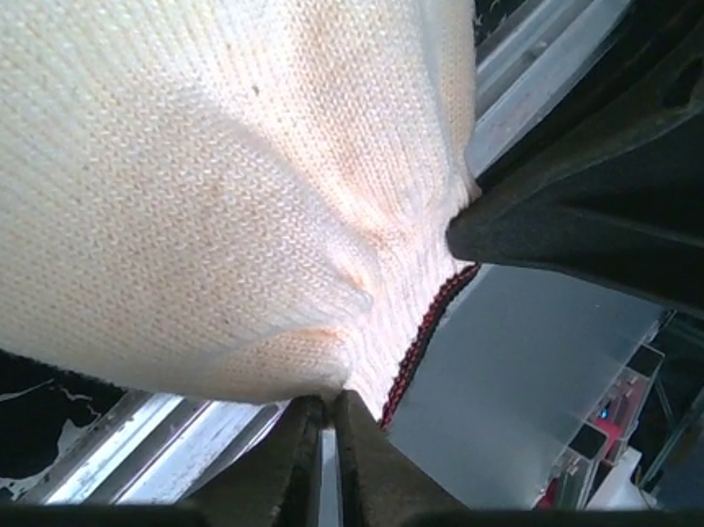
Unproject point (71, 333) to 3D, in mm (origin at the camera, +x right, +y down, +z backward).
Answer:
(-46, 11, -101)

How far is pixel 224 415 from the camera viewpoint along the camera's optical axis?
0.166 meters

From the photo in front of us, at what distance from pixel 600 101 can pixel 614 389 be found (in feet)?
2.032

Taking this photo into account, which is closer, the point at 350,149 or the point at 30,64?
the point at 30,64

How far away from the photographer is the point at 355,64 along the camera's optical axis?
0.122 metres

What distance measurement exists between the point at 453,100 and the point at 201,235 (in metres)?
0.069

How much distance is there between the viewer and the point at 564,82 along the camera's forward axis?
0.779 ft

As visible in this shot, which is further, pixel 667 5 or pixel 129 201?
pixel 667 5

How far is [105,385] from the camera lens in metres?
0.128

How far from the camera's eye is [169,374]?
0.117m

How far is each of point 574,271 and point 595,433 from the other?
57.0 centimetres

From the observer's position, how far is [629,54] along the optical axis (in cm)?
13.5

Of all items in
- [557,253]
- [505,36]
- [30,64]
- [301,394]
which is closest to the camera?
[30,64]

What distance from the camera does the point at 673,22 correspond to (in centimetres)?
12.6

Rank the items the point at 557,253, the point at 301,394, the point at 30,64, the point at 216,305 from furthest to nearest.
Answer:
the point at 557,253, the point at 301,394, the point at 216,305, the point at 30,64

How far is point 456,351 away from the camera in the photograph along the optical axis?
0.269m

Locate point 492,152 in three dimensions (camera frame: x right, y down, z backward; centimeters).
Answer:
(4.6, -3.6, -21.8)

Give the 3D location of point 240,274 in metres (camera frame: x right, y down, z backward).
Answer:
(-0.020, 0.002, -0.116)

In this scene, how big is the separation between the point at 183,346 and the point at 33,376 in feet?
0.093

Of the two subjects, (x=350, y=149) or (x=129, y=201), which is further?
(x=350, y=149)

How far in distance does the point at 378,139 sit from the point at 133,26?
0.054 m

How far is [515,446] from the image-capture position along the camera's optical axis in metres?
0.445

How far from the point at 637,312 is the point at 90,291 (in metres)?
0.556
